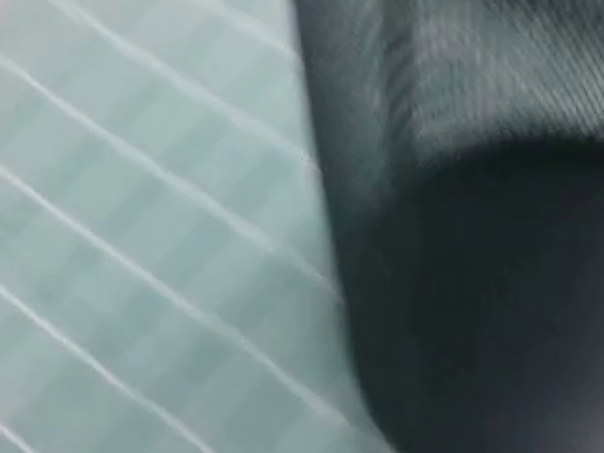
Let me know the depth of the spot at [105, 78].
58cm

Let me know the depth of the spot at [164, 260].
51cm

Let me know the depth of the spot at [19, 231].
53cm

Let me know the depth of the spot at [86, 388].
48cm

Let me know the depth of the spot at [171, 101].
57cm

Let me know the depth of the spot at [95, 351].
49cm

How much is the distance from the spot at [164, 260] to the spot at [105, 78]?
12cm

